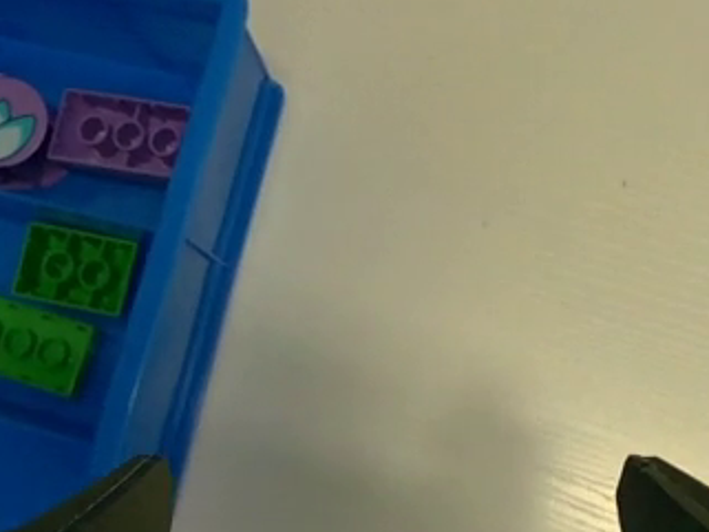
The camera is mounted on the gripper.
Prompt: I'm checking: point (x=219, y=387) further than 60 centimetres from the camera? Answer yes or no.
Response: No.

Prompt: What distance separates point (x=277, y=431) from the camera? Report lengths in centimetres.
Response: 36.7

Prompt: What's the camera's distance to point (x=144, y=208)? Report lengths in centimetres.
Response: 39.0

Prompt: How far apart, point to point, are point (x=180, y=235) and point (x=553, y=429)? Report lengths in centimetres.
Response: 16.9

